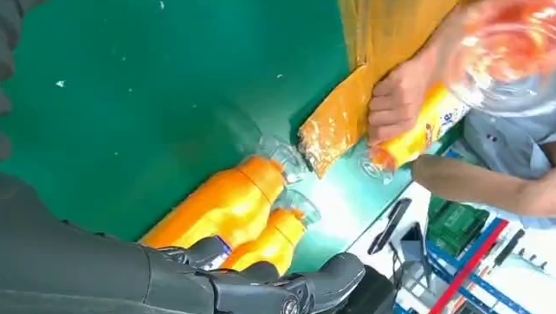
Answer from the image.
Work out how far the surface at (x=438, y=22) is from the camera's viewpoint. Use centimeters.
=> It's roughly 56.9 centimeters from the lens.
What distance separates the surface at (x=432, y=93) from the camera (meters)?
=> It's roughly 0.573 meters from the lens.
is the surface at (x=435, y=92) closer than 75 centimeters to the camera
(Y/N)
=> Y.
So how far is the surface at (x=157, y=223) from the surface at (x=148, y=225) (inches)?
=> I'd say 0.4 inches.
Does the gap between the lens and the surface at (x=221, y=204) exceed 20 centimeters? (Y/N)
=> Y.
